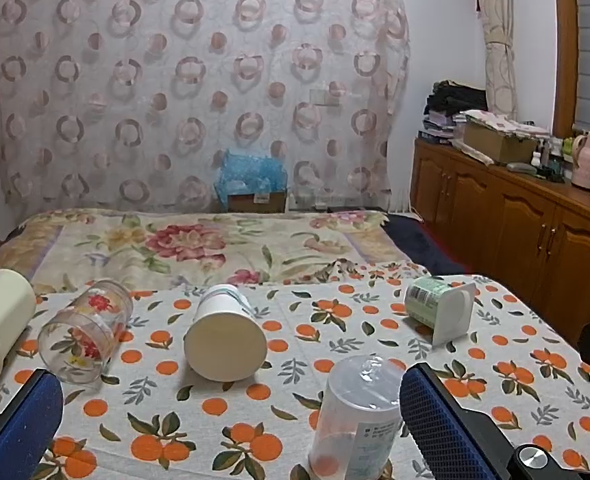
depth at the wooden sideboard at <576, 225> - 1.29 m
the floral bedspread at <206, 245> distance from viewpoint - 1.32 m
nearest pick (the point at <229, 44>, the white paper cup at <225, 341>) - The white paper cup at <225, 341>
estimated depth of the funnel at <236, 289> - Not in frame
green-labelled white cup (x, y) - <440, 308>
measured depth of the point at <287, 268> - 1.21 m
